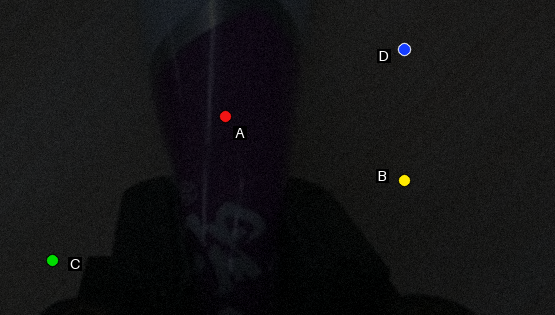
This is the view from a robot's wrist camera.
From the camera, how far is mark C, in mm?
About 119 mm
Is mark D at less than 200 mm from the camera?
Yes
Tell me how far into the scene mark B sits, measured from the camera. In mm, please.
About 123 mm
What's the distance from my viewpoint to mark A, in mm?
About 84 mm
